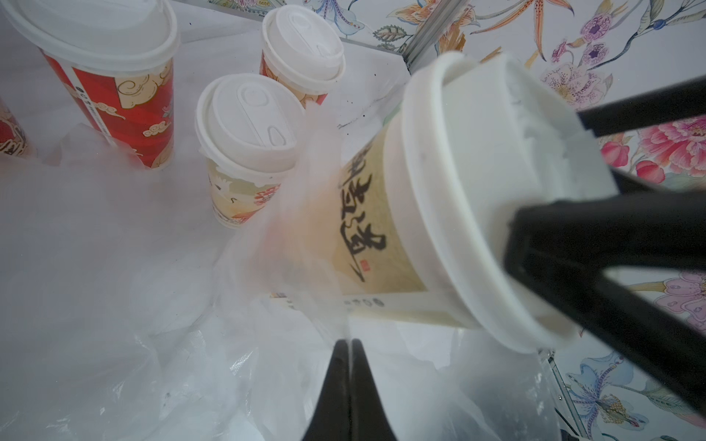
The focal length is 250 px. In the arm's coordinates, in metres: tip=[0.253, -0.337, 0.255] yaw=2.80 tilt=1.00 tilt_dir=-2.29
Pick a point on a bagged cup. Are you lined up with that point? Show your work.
Bagged cup: at (302, 60)
Where the gripper would land if it went straight down: (246, 343)
Gap right in the picture: about -0.015 m (measured in the arm's xy plane; from this camera angle, the point appears right of the landing spot)
Gap up in the picture: about 0.223 m
Picture right, in the arm's axes = (cos(yaw), sin(yaw)) = (cos(2.80), sin(2.80)) = (-0.942, 0.335)
Picture up, in the arm's axes = (-sin(yaw), cos(yaw)) = (-0.335, -0.942)
Move = gap right * picture right + gap up * picture up = -0.015 * (-0.942, 0.335) + 0.223 * (-0.335, -0.942) = (-0.061, -0.215) m
Goal = tip + move = (0.253, -0.337) + (-0.061, -0.215) = (0.192, -0.552) m
Length of the move = sqrt((-0.061)^2 + (-0.215)^2) = 0.223 m
Lined up (within 0.02 m)? 0.223 >= 0.02, so no
